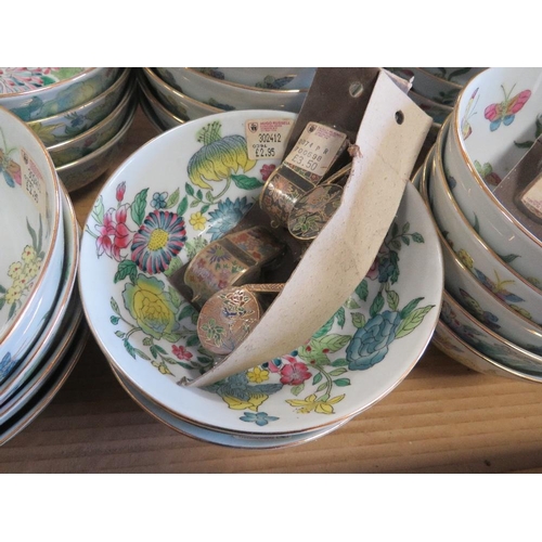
Planning a pinch grasp on the stacked ceramic bowl seen at <164, 321>: how wide is it?
A. 8.0 centimetres
B. 14.2 centimetres
C. 25.2 centimetres
B.
The length of the price label seen at <33, 182> is what?
A. 2.8 centimetres
B. 4.0 centimetres
A.
Tell me how far it is between the stacked ceramic bowl seen at <164, 321> and the price label seen at <33, 182>.
A. 3.9 centimetres
B. 1.0 centimetres
C. 2.0 centimetres
D. 7.7 centimetres
D.
